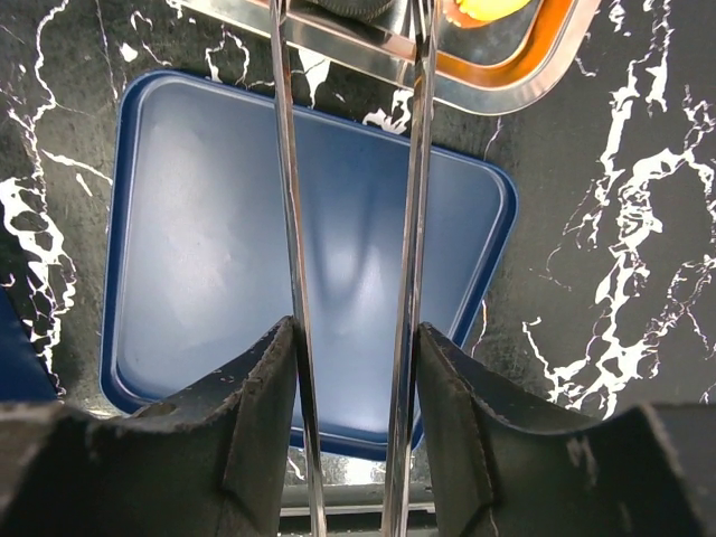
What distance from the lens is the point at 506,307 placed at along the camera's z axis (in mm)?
243

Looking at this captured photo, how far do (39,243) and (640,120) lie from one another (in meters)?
0.300

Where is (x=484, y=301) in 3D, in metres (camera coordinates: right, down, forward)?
(0.067, 0.016, 0.241)

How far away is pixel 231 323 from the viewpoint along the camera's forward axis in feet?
0.784

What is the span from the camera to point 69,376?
24.7cm

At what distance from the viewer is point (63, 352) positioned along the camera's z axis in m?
0.241

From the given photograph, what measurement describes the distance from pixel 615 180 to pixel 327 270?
153mm

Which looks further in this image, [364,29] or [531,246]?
[531,246]

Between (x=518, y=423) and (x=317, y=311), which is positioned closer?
(x=518, y=423)

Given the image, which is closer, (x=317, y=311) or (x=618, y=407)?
(x=317, y=311)

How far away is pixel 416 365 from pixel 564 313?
0.145m

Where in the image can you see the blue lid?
[201, 246]

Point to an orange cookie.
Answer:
[493,8]

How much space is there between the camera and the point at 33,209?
0.689 ft

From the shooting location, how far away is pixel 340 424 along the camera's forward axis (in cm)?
27.0

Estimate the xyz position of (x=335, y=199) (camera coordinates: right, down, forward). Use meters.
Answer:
(-0.013, -0.036, 0.215)

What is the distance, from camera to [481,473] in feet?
0.225

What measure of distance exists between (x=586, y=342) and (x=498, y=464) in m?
0.226

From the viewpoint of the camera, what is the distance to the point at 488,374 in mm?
95
